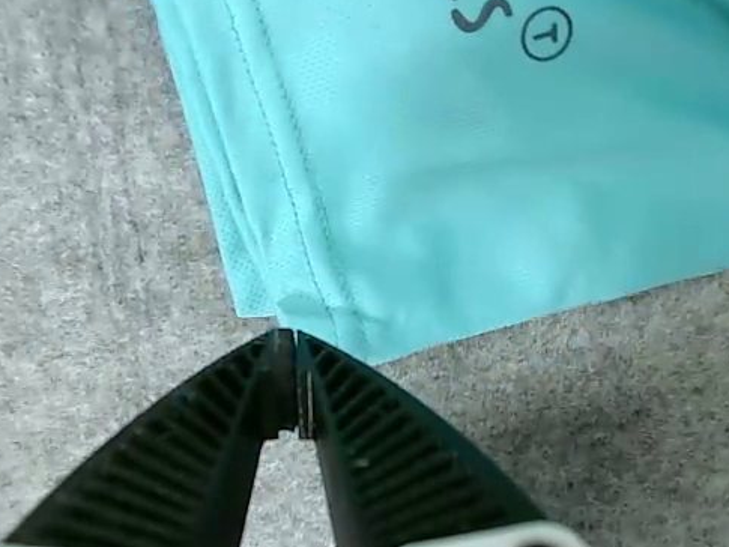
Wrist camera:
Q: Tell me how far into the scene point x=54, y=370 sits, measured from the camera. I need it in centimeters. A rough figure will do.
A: It's 19 centimeters away.
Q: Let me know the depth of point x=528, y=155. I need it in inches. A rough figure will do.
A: The depth is 6 inches.
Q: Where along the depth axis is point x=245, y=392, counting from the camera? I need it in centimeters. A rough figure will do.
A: I'd estimate 11 centimeters.
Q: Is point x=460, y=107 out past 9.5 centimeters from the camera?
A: Yes
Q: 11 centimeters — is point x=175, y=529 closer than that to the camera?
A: Yes
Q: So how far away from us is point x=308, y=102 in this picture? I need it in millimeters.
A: Its depth is about 155 millimeters.
